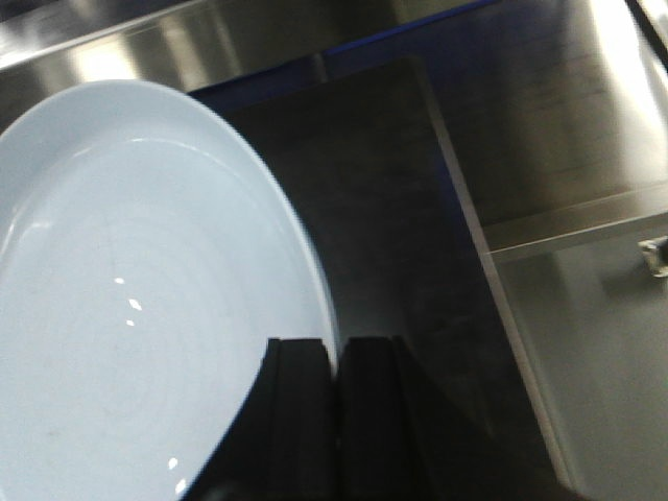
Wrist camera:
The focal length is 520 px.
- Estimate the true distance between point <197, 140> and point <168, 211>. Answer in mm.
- 25 mm
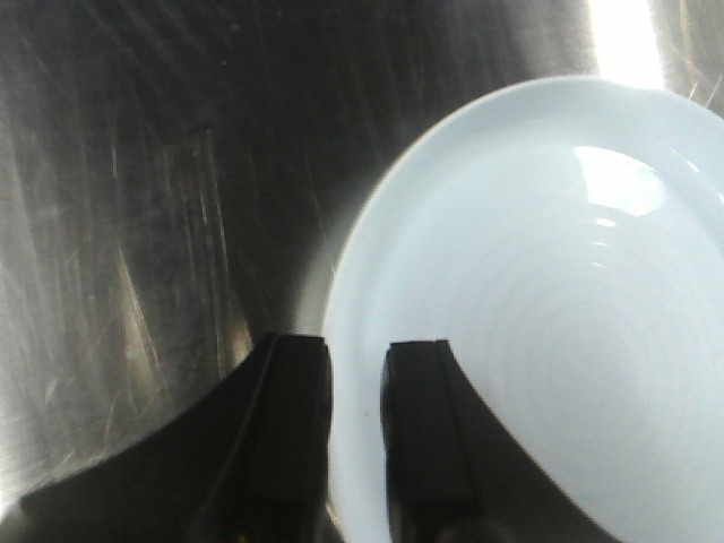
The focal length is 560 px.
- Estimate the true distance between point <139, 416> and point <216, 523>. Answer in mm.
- 93 mm
